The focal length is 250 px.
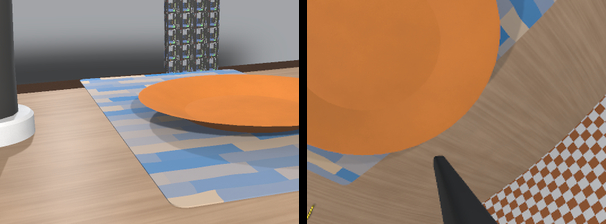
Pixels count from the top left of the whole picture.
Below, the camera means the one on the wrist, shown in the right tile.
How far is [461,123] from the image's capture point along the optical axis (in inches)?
11.86

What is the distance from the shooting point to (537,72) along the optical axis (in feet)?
0.946

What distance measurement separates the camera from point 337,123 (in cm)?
23.4

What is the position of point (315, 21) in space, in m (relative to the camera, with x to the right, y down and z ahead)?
(-0.111, -0.075, 0.169)

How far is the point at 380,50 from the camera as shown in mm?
206

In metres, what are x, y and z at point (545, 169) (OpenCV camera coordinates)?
(0.220, 0.135, 0.576)

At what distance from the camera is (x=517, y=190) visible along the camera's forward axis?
1.980ft

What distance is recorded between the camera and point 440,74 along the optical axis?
238 millimetres

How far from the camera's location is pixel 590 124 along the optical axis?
534 mm

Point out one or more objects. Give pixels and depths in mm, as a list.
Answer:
- plate (364, 30): 189 mm

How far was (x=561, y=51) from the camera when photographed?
280mm
